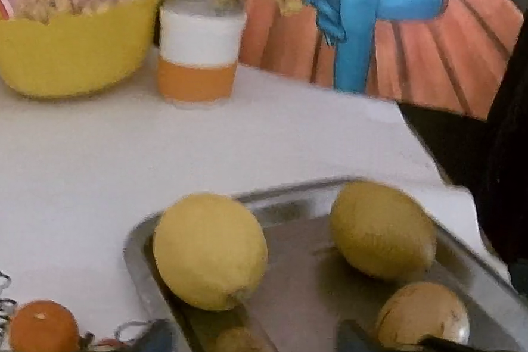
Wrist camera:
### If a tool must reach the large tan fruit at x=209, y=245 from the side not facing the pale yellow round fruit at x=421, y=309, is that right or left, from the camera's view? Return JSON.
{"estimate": "left"}

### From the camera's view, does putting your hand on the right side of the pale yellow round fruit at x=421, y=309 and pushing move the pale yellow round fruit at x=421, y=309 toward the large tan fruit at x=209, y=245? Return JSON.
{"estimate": "yes"}

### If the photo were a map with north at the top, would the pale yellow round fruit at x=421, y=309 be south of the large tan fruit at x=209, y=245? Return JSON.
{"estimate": "yes"}

